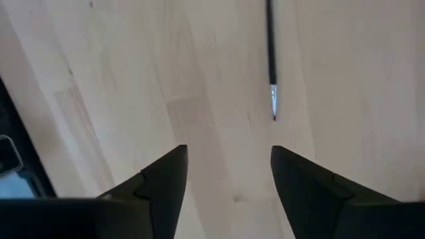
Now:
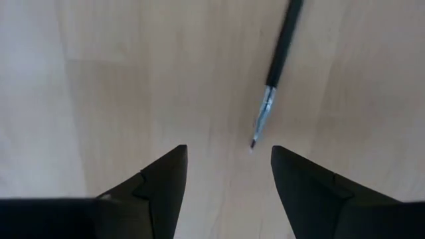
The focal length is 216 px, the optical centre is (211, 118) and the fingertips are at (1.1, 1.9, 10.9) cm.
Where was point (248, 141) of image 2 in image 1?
[270, 117]
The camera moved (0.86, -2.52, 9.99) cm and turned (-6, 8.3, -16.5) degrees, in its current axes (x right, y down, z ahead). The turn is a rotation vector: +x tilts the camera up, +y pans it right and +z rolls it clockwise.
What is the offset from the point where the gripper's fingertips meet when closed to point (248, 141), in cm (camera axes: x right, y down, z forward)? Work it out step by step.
Same point in image 1: (270, 117)
Lens distortion: small
Without the rotation = (270, 117) rotated by (6, -8.3, 16.5) degrees = (239, 107)
Shift in y = 107 - 141 = -34 px
Pixels from centre = 107 - 118 = -11 px
Depth = (focal length * move down - pixels from centre * move ahead) / shift = (216 * (-2.52) - (-11) * 9.99) / (-34) = (-544.32 - (-109.89)) / (-34) = -434.43 / (-34) = 12.8 cm
Right of the camera = (x - centre x) * depth / focal length = (248 - 211) * 12.8 / 216 = 2.2 cm
Down from the camera = (y - centre y) * depth / focal length = (141 - 118) * 12.8 / 216 = 1.4 cm
From the fingertips = (right, down, depth) - fingertips = (2.2, 1.4, 12.8) - (1.1, 1.9, 10.9) = (1.1, -0.5, 1.9) cm
Would the fingertips close on that exact spot? no
